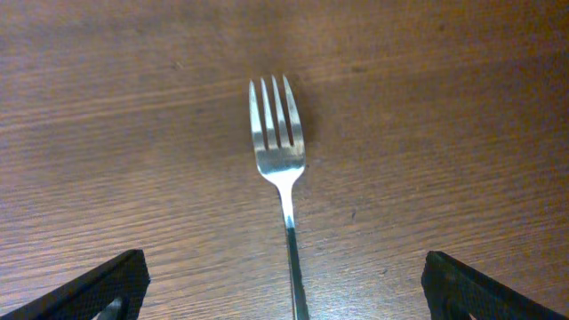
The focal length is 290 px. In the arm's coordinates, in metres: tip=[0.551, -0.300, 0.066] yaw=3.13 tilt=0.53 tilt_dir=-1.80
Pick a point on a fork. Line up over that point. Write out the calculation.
Fork: at (281, 159)
Where the gripper would land: (267, 232)
Error right in the image ≈ 0.006 m
Error up in the image ≈ 0.040 m
Image right, in the arm's axes = (cos(yaw), sin(yaw)) = (cos(3.13), sin(3.13)) = (-1.000, 0.012)
Image up, in the arm's axes = (-sin(yaw), cos(yaw)) = (-0.012, -1.000)
Move = error right · image right + error up · image up = 0.006 · (-1.000, 0.012) + 0.040 · (-0.012, -1.000) = (-0.006, -0.040) m
New position = tip + move = (0.551, -0.300) + (-0.006, -0.040) = (0.545, -0.340) m
Length of the move = √((-0.006)² + (-0.040)²) = 0.040 m
Lined up before the move (within 0.02 m)? 0.040 ≥ 0.02, so no
